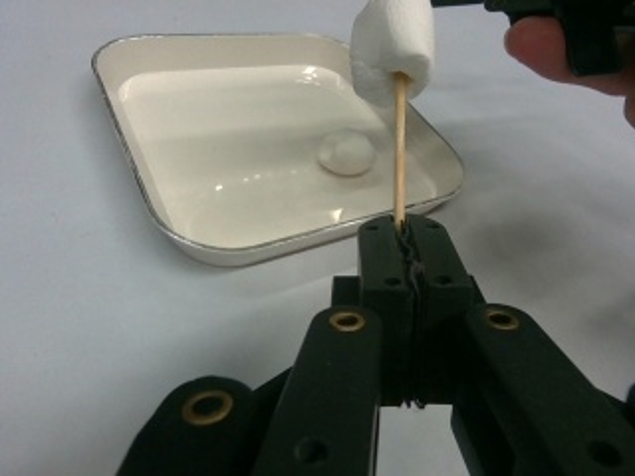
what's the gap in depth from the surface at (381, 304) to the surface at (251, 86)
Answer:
17.7 cm
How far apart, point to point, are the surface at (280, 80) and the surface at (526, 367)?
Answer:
24.2 cm
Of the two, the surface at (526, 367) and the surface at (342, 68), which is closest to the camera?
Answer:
the surface at (526, 367)
